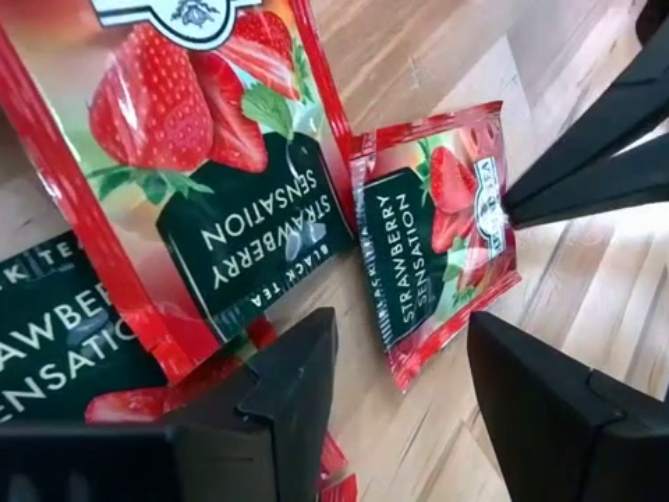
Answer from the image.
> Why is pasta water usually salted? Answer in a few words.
To season the pasta
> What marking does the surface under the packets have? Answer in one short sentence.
It has a light brown wood grain pattern.
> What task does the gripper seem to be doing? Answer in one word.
Grasping
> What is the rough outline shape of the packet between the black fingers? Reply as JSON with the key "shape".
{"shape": "rectangle"}
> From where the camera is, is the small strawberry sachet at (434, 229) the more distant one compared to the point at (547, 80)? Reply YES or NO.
NO
